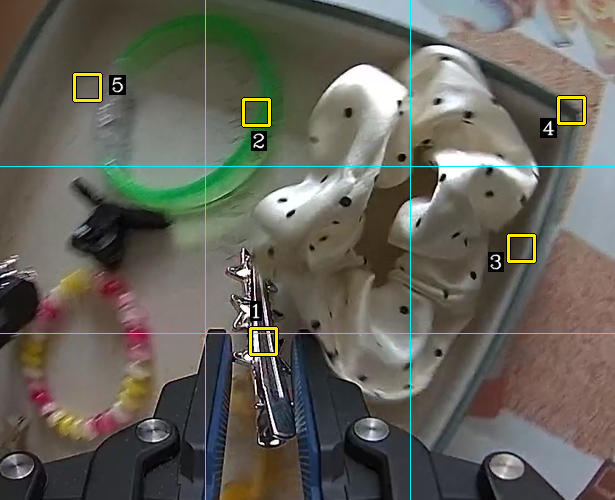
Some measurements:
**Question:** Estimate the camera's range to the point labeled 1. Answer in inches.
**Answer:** 5.0 inches

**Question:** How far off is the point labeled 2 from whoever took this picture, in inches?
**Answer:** 6.2 inches

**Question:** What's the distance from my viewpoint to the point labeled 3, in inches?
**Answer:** 4.5 inches

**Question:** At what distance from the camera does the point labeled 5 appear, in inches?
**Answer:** 6.9 inches

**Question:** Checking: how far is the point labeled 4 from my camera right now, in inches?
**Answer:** 4.3 inches

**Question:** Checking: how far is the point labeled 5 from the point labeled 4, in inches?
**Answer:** 7.5 inches

